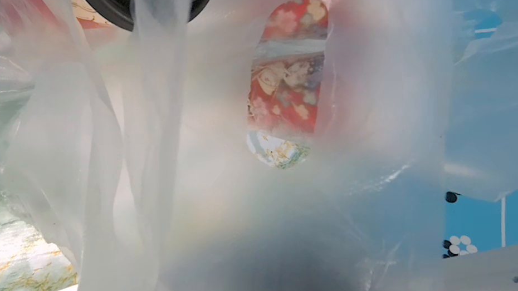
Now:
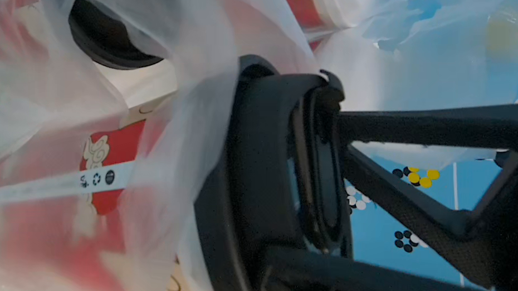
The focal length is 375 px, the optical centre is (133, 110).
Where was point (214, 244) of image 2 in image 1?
moved
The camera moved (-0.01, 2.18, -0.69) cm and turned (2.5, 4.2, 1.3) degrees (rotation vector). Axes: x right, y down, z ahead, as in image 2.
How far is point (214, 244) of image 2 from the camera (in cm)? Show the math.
Match in image 1: it moved, so can't triangulate
Depth: about 10.4 cm
